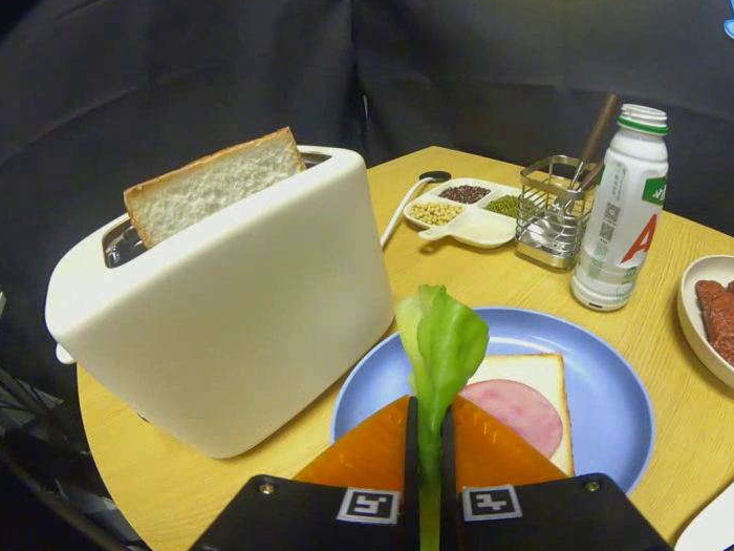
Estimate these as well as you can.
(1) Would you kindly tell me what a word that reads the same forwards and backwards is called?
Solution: A palindrome
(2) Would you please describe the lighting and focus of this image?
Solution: Adequately lit, slightly soft focus
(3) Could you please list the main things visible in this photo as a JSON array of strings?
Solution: ["toaster", "bread slices", "blue plate", "pink round slice", "green leafy vegetable", "gripper", "white bottle", "wire basket with utensils", "divided dish of beans", "bowl with reddish-brown food", "wooden table", "dark curtain"]
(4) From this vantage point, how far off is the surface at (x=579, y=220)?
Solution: Looks like 28.9 centimetres.
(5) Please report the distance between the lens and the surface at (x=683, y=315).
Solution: About 19.7 centimetres.
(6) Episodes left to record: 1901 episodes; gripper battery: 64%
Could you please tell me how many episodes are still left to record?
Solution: There are 1901 episodes left to record.
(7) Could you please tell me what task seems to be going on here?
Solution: The gripper seems to be adding a green leaf to a sandwich being made.
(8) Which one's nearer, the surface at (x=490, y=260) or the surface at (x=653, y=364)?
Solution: Closer: the surface at (x=653, y=364)
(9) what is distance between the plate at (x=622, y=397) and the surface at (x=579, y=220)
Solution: They're about 20.8 centimetres apart.
